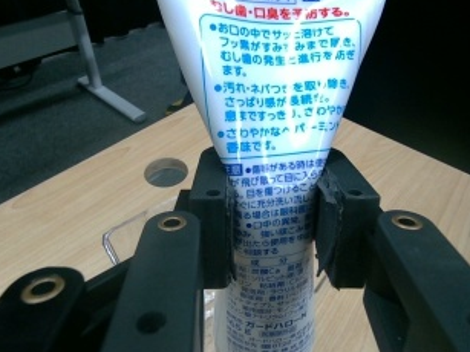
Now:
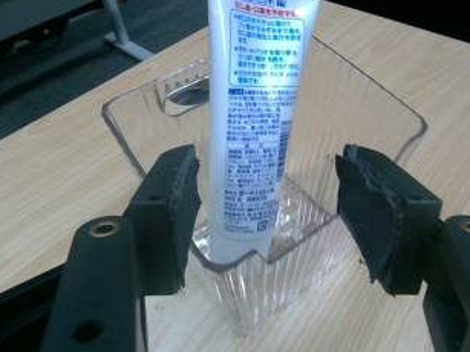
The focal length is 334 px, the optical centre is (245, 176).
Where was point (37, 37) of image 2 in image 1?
[7, 74]
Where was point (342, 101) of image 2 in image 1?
hidden
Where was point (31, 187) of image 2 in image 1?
[14, 263]
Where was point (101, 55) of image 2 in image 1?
[72, 97]
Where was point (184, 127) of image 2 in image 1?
hidden
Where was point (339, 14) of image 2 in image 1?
hidden
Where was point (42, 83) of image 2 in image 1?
[7, 121]
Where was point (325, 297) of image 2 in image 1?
out of view
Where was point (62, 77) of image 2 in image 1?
[29, 116]
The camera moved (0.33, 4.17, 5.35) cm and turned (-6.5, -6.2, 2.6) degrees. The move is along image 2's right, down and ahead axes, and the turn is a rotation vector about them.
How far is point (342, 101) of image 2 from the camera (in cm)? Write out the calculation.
In image 1: hidden, so can't triangulate
Depth by eye ≈ 17.5 cm
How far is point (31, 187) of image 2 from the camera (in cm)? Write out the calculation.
In image 1: (14, 263)
Lens distortion: small
Without the rotation = (14, 263) rotated by (6.5, 6.2, -2.6) degrees = (71, 228)
Parallax in y = 228 - 187 = 41 px
Pixels from centre = 228 - 176 = 52 px
Depth = (focal length · move down - pixels from centre · move ahead) / parallax = (334 · 4.17 - 52 · 5.35) / 41 = (1392.78 - 278.2) / 41 = 1114.58 / 41 = 27.2 cm
